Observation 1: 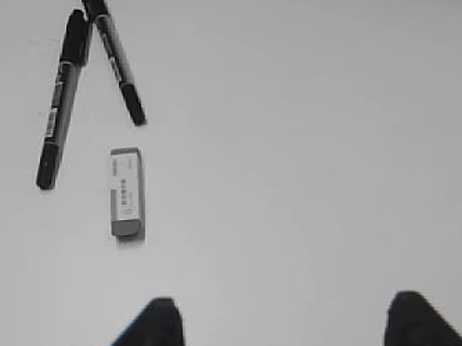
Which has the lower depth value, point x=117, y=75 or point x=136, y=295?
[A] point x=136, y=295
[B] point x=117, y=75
[A] point x=136, y=295
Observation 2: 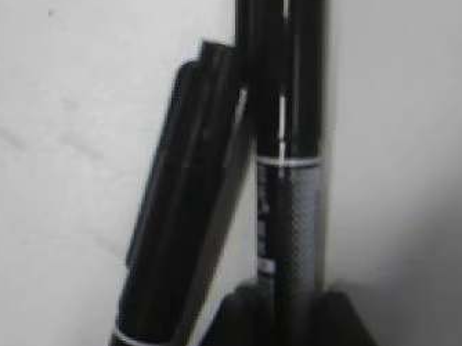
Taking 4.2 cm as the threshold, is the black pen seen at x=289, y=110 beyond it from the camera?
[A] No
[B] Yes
[B] Yes
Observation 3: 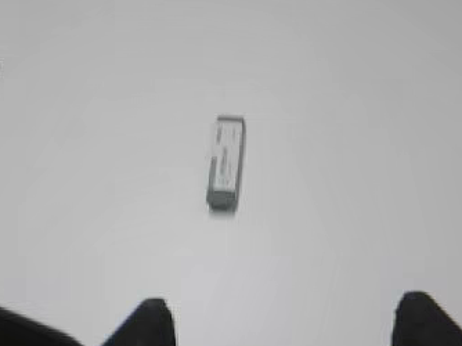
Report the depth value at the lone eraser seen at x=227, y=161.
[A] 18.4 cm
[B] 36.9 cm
[B] 36.9 cm
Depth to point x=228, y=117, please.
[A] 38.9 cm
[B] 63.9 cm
[A] 38.9 cm
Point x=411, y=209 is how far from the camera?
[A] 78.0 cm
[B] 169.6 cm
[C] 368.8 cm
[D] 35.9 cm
[D] 35.9 cm
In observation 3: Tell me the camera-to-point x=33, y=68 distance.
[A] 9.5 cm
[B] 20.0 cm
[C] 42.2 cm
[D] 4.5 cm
[C] 42.2 cm
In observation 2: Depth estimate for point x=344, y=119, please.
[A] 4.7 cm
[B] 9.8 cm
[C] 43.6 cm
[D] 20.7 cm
[B] 9.8 cm
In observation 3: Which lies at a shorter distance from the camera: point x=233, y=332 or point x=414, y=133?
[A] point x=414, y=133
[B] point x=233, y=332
[B] point x=233, y=332
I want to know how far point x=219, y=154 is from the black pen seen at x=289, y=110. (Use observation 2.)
1.2 cm
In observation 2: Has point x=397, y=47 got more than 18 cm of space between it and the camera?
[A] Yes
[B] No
[B] No
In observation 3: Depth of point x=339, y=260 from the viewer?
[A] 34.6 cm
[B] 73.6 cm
[A] 34.6 cm
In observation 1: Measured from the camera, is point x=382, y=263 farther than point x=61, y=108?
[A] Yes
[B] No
[B] No
